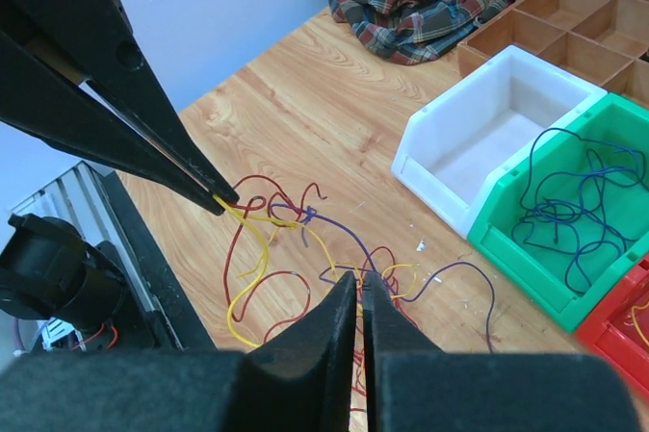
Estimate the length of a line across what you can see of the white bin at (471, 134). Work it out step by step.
Actual size ≈ 18.6 cm
Edges: (418, 197), (549, 63)
Size in pixels = √((549 − 418)² + (197 − 63)²) = 187 px
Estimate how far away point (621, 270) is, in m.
0.290
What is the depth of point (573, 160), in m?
0.392
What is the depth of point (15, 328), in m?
0.508
